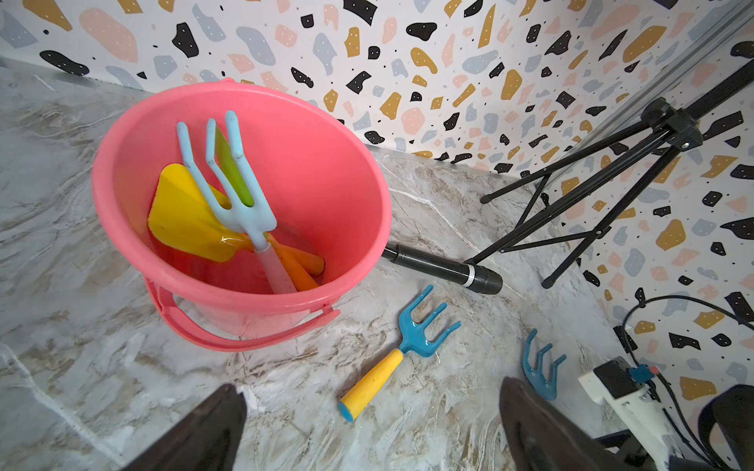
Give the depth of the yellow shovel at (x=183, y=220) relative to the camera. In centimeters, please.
23.2 cm
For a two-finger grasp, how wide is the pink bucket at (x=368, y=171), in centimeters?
20.3 cm
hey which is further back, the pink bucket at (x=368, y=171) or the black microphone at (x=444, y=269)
the black microphone
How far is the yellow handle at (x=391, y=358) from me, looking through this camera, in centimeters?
34.7 cm
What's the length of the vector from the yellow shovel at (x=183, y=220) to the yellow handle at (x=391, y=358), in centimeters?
27.4 cm
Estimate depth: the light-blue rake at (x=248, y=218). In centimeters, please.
24.9 cm
